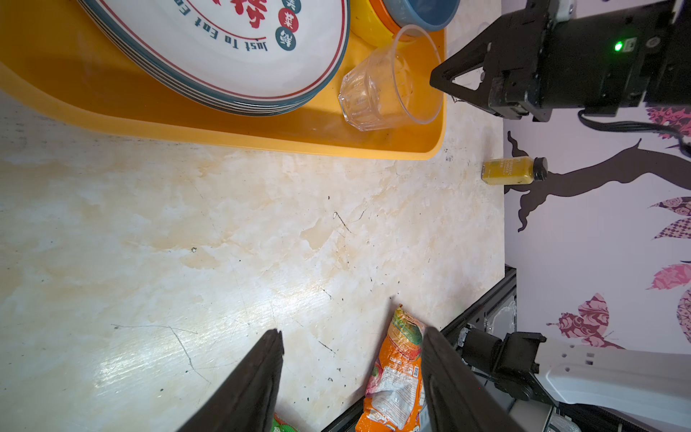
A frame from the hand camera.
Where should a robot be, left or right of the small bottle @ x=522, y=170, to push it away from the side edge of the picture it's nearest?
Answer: right
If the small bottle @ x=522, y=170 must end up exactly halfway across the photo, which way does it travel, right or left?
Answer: left
